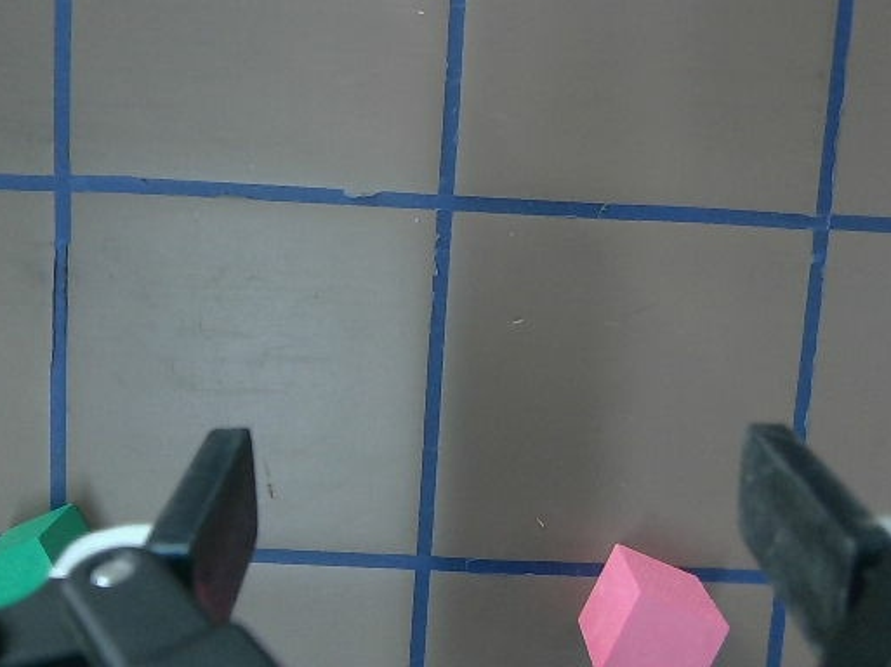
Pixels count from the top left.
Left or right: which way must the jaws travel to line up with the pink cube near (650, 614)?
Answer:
Right
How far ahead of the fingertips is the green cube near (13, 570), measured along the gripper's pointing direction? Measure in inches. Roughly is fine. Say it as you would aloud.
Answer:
Eleven inches
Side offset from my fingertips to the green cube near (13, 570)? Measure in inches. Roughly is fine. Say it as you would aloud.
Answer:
Left ten inches
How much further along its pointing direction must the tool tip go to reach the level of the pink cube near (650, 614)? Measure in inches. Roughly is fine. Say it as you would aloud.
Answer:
Eleven inches
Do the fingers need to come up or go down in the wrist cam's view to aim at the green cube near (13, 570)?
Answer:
Down
